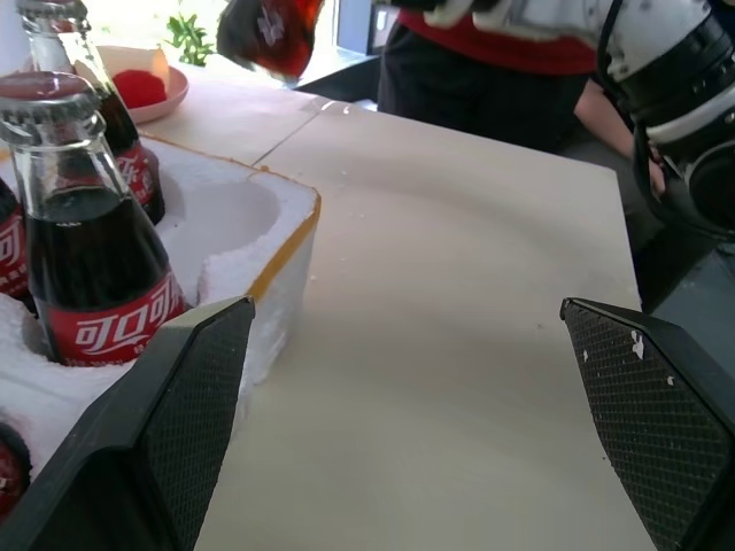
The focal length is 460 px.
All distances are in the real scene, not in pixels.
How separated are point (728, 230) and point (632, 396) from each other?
0.27 m

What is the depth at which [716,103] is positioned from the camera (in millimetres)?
256

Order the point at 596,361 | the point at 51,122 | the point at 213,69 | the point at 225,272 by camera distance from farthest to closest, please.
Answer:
the point at 213,69 → the point at 225,272 → the point at 51,122 → the point at 596,361

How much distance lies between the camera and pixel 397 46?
82.7 centimetres

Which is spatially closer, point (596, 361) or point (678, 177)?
point (596, 361)

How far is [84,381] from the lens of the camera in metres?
0.16

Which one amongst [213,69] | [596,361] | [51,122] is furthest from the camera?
[213,69]

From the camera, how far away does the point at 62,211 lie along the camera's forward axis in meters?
0.15

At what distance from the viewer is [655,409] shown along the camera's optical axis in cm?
7.0

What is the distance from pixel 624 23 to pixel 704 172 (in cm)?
9.9

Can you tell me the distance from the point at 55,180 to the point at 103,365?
73mm

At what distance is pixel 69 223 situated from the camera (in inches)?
6.06

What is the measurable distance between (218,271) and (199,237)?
0.06 m

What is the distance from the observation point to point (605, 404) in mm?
85

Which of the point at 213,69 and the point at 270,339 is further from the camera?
the point at 213,69

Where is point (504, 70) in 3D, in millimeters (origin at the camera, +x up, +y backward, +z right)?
(356, -774, 238)

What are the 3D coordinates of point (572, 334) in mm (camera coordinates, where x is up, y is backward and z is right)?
(-13, -100, 45)

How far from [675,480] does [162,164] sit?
0.28 m

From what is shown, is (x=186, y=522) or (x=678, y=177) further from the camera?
(x=678, y=177)

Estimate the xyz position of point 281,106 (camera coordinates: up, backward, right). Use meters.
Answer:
(0.241, -0.636, -0.118)

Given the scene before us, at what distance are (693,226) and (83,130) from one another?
0.34 meters

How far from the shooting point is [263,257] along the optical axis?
0.713 feet

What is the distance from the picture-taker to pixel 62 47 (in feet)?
0.71
